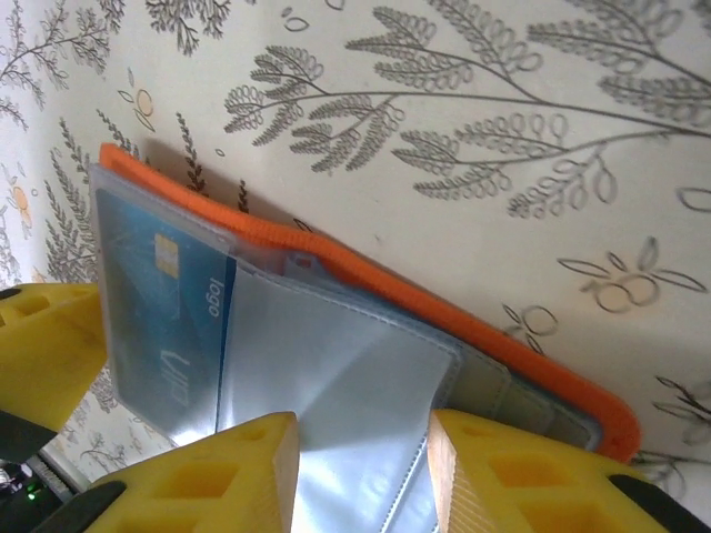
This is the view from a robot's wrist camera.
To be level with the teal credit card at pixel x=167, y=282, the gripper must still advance 3.3 cm.
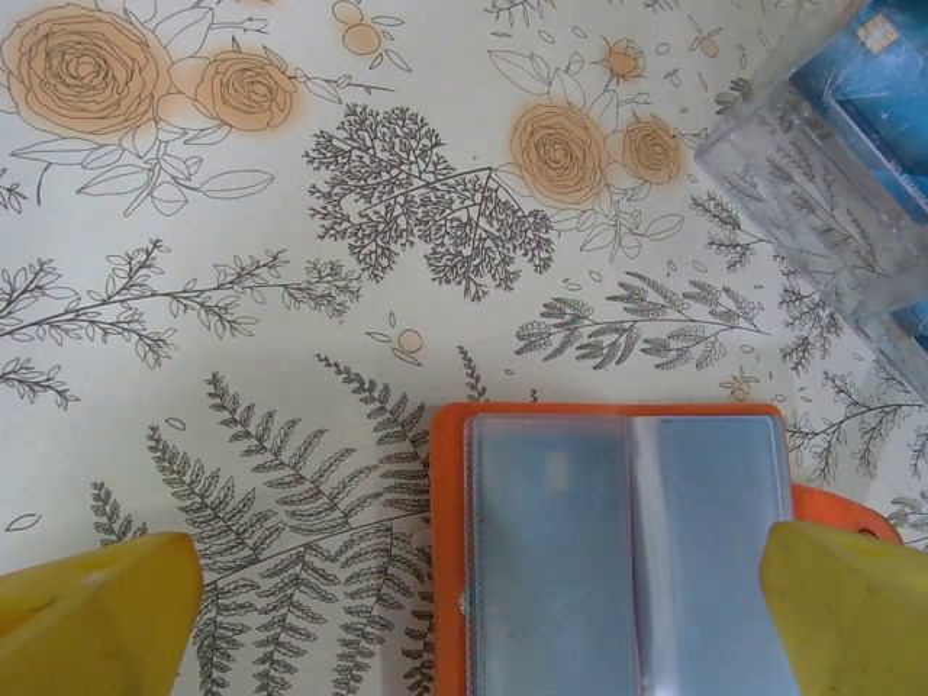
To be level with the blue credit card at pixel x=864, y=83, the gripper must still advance 15.9 cm.
